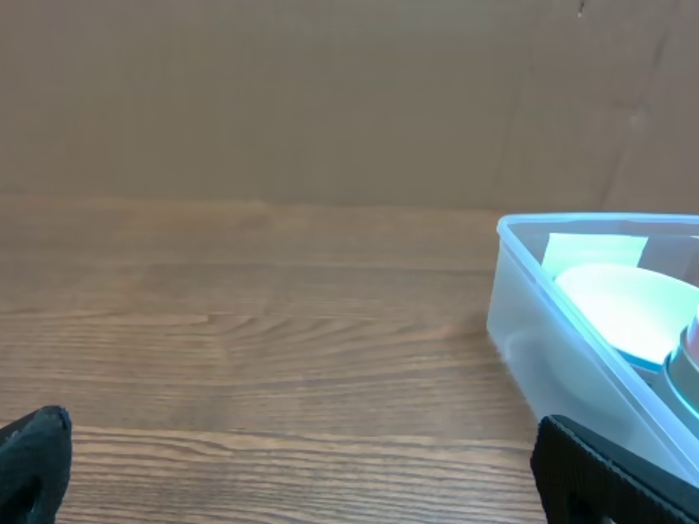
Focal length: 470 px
What depth would a depth sensor at the camera report for the spot at pixel (573, 86)? Measure in millimetres. A rough figure will do.
Answer: 567 millimeters.
Report the point-to-point distance between the spot at pixel (12, 213) and the spot at pixel (504, 286). Measure in millimetres. A rough figure will do.
Answer: 563 millimeters.
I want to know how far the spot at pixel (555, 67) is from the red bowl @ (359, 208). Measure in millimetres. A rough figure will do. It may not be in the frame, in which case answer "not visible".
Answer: not visible
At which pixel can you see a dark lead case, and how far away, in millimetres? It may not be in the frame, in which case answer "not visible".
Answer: not visible
